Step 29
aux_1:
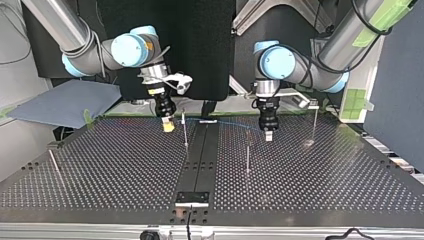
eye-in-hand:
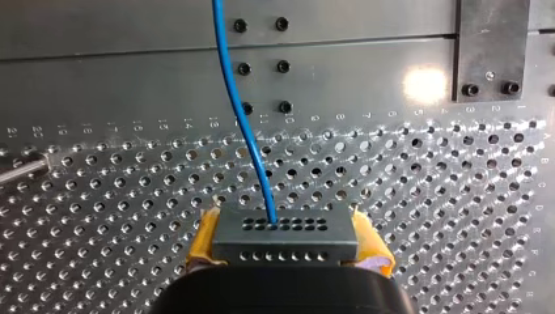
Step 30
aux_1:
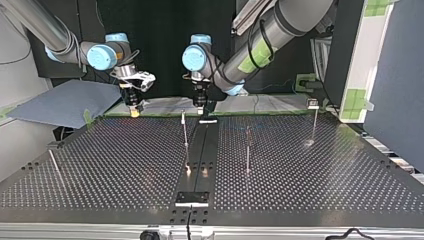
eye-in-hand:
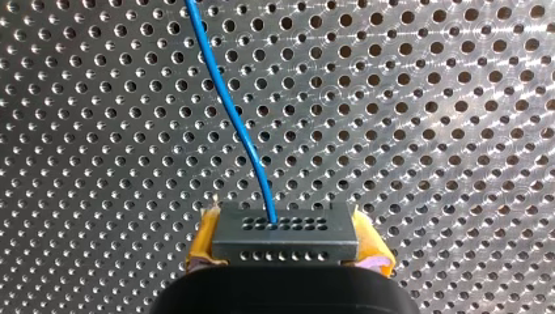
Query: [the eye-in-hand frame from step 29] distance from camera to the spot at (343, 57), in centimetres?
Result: 29.9
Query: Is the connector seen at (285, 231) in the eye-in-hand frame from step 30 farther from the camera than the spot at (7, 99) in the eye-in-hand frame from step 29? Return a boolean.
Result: false
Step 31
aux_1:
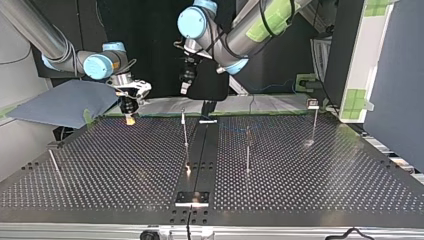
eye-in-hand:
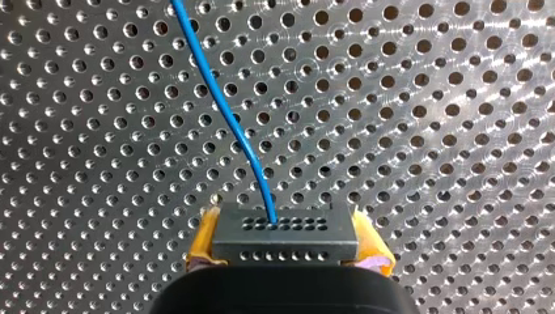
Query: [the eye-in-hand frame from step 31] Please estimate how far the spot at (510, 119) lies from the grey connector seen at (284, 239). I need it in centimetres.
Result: 20.5
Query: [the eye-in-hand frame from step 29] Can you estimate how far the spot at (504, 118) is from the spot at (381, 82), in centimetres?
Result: 10.1
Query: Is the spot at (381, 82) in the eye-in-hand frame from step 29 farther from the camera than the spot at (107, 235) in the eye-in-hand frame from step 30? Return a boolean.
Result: false
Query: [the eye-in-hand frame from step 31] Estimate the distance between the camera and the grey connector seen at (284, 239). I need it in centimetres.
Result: 11.1
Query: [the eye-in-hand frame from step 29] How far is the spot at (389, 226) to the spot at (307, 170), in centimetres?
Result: 8.4
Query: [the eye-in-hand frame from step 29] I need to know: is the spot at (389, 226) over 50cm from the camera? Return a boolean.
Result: false
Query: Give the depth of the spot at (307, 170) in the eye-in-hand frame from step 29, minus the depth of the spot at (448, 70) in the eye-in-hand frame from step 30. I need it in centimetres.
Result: 5.1
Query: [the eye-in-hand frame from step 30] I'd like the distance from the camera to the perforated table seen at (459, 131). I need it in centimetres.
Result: 28.7
